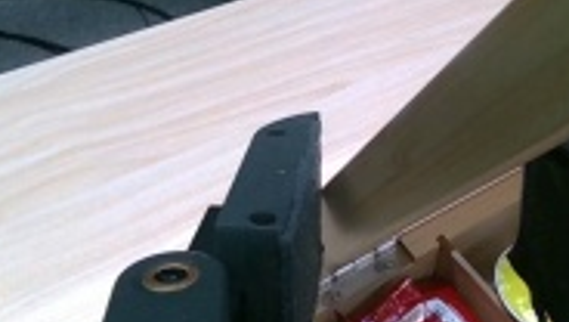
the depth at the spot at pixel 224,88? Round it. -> 42 cm
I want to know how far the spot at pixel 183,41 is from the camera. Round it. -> 45 cm
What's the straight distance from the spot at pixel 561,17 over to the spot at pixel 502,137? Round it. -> 2 cm
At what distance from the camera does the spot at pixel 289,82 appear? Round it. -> 42 cm
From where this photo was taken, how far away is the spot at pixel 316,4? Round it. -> 48 cm
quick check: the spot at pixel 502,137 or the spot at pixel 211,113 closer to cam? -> The spot at pixel 502,137
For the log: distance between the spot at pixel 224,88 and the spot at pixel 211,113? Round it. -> 2 cm
